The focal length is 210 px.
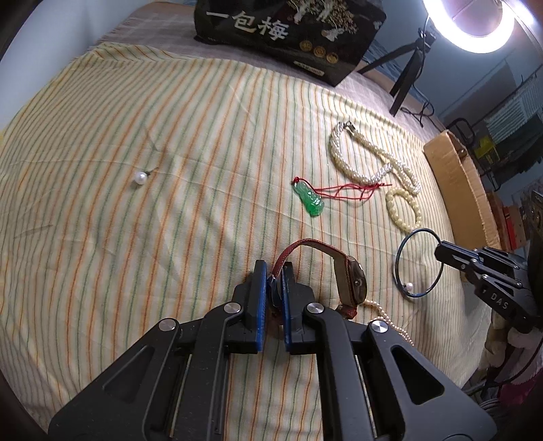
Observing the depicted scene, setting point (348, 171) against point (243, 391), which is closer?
point (243, 391)

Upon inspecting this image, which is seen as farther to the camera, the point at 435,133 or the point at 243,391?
the point at 435,133

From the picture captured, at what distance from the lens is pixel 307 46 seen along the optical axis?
0.208 m

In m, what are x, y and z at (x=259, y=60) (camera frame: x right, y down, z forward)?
(-0.016, -0.204, 0.223)

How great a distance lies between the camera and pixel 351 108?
247mm

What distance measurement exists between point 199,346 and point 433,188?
1.185ft

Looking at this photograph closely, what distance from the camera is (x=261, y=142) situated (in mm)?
165

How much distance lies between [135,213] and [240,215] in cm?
6.9

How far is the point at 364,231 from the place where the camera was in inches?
6.82

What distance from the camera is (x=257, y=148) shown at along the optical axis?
161 mm

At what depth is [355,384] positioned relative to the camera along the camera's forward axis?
3.8 centimetres

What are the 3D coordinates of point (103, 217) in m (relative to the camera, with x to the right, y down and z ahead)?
(-0.106, 0.002, 0.101)

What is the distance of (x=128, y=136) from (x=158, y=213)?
0.070m

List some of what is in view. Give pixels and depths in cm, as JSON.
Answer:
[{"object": "striped cloth", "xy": [135, 101], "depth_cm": 13.3}, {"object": "watch", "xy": [355, 281], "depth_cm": 10.4}, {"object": "single pearl", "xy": [139, 176], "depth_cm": 11.7}, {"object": "green pendant", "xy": [311, 200], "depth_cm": 16.2}]

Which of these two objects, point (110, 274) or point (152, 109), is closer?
point (110, 274)

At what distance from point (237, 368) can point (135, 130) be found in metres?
0.181

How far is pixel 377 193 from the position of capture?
19.8 cm

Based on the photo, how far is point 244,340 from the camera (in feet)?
0.205
